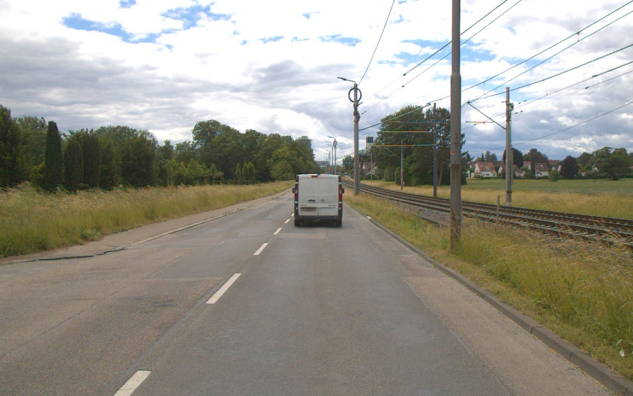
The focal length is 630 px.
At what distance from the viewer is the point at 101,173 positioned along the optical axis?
132 ft

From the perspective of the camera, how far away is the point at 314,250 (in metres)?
15.2

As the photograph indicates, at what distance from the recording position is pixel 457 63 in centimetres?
1290

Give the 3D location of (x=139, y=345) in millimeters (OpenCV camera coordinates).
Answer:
(-1718, 1356, 6179)

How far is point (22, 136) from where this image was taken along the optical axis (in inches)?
1472

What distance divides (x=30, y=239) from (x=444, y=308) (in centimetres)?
1177

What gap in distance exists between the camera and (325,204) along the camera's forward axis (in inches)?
908

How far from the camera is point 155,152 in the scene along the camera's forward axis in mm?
45993

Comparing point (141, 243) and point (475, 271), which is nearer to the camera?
point (475, 271)

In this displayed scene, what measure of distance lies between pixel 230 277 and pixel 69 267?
4.58 metres

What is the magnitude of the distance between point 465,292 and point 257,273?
12.9 ft

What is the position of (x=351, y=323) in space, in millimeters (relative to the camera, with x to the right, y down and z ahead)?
(402, 1351, 7162)

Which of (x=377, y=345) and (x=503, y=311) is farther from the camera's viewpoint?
(x=503, y=311)

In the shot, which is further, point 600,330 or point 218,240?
point 218,240

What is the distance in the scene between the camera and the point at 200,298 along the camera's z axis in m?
8.71

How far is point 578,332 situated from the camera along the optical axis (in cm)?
621

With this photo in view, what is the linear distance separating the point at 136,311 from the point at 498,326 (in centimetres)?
436

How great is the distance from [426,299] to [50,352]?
483 cm

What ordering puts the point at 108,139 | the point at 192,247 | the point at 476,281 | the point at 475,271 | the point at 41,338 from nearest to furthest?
1. the point at 41,338
2. the point at 476,281
3. the point at 475,271
4. the point at 192,247
5. the point at 108,139

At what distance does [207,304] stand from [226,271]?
329 cm

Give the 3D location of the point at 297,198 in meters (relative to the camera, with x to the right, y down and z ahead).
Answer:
(-0.68, 0.01, 22.90)

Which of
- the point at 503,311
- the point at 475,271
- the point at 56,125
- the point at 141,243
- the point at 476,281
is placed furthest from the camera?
the point at 56,125

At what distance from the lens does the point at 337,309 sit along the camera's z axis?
7.94 meters
